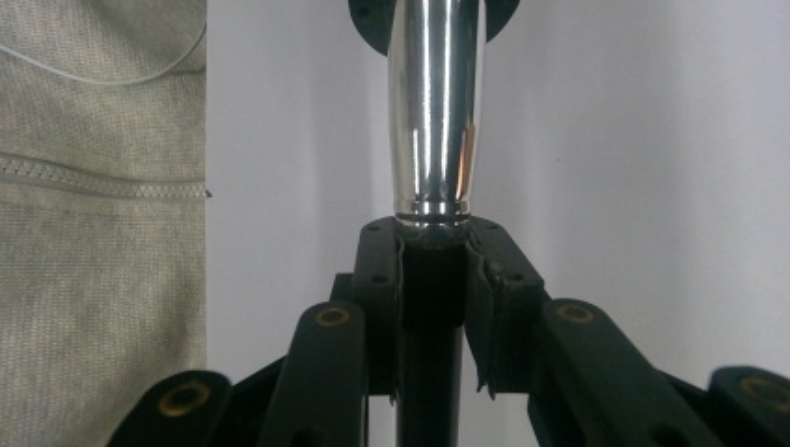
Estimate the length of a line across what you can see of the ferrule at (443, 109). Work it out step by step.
Actual size ≈ 1.8 cm
Endpoints: (390, 109), (479, 109)
Size in the image = 479 − 390 = 89 px
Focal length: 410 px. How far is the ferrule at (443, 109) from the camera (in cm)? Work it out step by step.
Depth = focal length × actual size / size in the image = 410 × 1.8 / 89 = 8.3 cm
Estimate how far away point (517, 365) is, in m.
0.076
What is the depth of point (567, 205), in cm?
15.6
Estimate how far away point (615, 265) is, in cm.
15.3
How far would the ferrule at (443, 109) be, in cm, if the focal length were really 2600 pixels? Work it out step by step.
Depth = focal length × actual size / size in the image = 2600 × 1.8 / 89 = 52.6 cm
